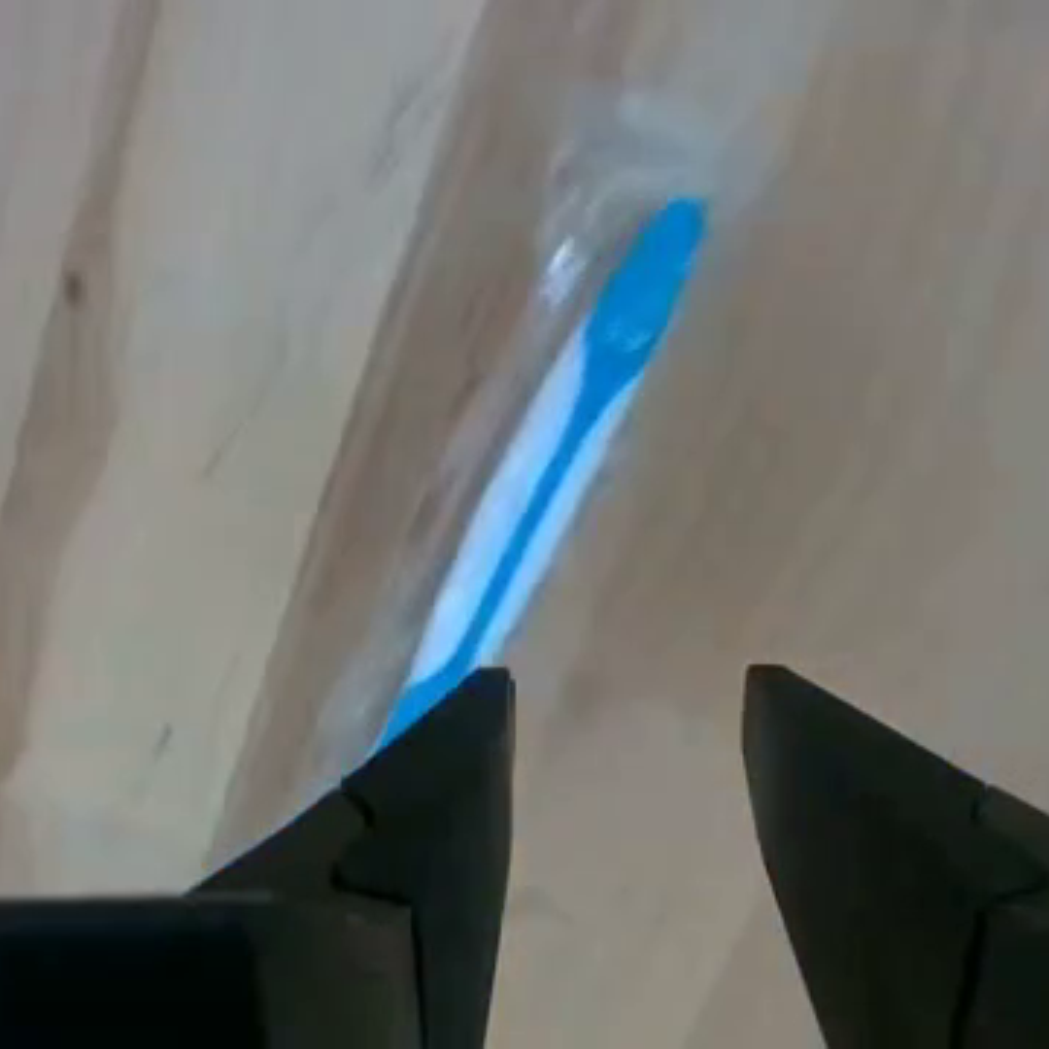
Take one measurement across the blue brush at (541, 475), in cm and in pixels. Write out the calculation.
True size ≈ 1.3 cm
Edges: (505, 456), (580, 496)
Size in pixels = √((580 - 505)² + (496 - 456)²) = 85 px
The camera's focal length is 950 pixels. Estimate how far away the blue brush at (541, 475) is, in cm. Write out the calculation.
Distance = focal length × true size / size in pixels = 950 × 1.3 / 85 = 14.5 cm
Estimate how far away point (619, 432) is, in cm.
14.5
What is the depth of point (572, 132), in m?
0.134
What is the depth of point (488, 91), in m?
0.133
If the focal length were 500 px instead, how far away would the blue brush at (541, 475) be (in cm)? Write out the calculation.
Distance = focal length × true size / size in pixels = 500 × 1.3 / 85 = 7.6 cm
